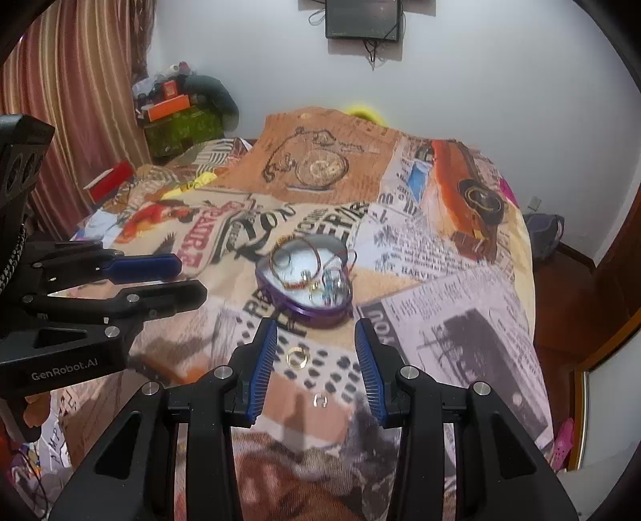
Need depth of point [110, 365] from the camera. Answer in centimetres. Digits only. 6.5
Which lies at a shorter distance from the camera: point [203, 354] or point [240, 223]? point [203, 354]
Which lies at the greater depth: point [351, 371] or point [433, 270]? point [433, 270]
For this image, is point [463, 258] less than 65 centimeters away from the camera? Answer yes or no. yes
